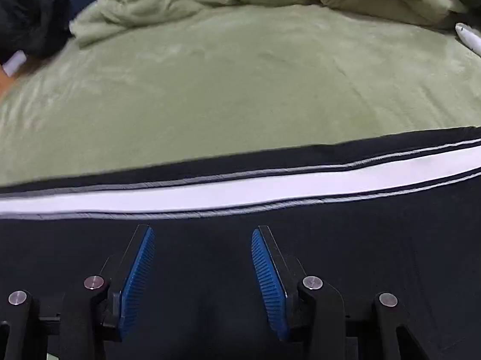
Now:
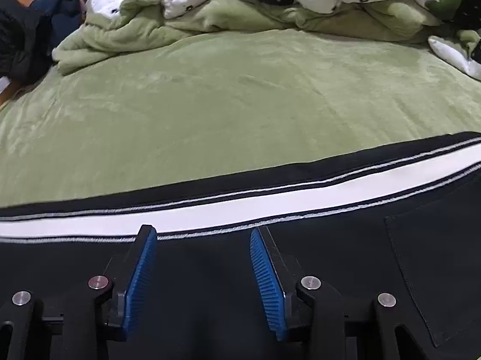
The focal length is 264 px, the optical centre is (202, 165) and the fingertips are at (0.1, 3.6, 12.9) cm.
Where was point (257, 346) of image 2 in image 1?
[261, 335]
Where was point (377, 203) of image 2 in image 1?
[399, 193]
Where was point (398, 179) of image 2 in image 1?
[420, 169]
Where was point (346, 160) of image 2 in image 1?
[367, 145]
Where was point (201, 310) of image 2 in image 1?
[204, 295]
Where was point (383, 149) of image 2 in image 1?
[406, 136]
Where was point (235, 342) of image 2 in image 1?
[239, 329]
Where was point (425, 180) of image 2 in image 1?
[447, 172]
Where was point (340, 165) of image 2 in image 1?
[361, 149]
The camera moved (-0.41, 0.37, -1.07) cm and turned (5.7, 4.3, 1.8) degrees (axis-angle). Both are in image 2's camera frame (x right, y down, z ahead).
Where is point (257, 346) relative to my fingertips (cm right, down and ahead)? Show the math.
Same point in image 1: (261, 335)
Lens distortion: too large to triangulate
Depth by eye ≈ 17.7 cm
Right of the camera ≈ 4.5 cm
Down from the camera ≈ 15.1 cm
Offset = (right, down, depth) − fingertips = (4.5, 15.1, 17.7) − (0.1, 3.6, 12.9) = (4.4, 11.5, 4.8) cm
Would the fingertips close on that exact spot? no
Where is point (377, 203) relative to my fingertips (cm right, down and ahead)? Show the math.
Same point in image 1: (399, 193)
Lens distortion: too large to triangulate
Depth by eye ≈ 22.8 cm
Right of the camera ≈ 18.1 cm
Down from the camera ≈ 4.0 cm
Offset = (right, down, depth) − fingertips = (18.1, 4.0, 22.8) − (0.1, 3.6, 12.9) = (18.0, 0.4, 9.9) cm
Would the fingertips close on that exact spot? no
